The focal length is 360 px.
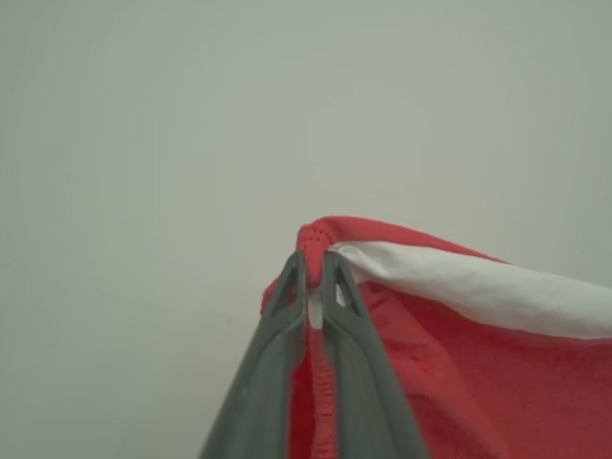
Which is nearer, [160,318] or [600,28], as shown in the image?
[160,318]

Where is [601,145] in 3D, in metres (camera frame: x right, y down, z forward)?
(0.281, -0.080, 0.330)

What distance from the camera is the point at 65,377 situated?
279 mm

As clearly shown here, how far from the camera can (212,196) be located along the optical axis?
295 mm

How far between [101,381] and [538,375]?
0.308 meters

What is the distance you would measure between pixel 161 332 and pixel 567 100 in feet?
1.367

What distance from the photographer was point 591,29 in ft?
1.075

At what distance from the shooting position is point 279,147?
303 millimetres

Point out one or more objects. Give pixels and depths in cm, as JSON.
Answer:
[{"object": "garment", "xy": [542, 398], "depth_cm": 19.1}]

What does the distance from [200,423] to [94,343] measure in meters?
0.109

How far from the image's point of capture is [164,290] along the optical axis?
29.1 cm

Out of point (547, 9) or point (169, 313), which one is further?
point (547, 9)

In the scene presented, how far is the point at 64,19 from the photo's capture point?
26.7cm

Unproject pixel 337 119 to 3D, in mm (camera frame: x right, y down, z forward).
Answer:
(27, -94, 306)

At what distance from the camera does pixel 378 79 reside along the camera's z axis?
1.002 feet

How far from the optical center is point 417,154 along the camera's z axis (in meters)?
0.313

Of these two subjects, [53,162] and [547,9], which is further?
[547,9]

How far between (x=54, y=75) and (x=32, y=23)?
0.041 metres
